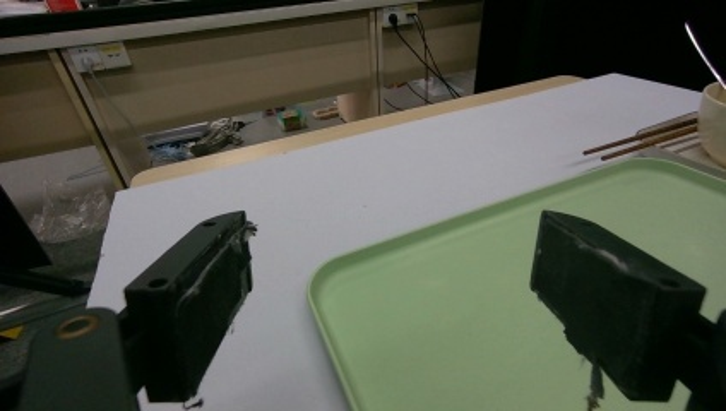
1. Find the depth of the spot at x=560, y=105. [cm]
54.4 centimeters from the camera.
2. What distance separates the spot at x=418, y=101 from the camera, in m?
Estimated at 2.252 meters.
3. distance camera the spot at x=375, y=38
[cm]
The camera is 168.2 centimeters from the spot at x=375, y=38.
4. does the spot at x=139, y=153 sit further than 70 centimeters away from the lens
yes
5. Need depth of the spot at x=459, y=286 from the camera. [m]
It's 0.267 meters away.
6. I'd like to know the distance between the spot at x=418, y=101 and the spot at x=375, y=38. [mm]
Straight line: 648 millimeters.
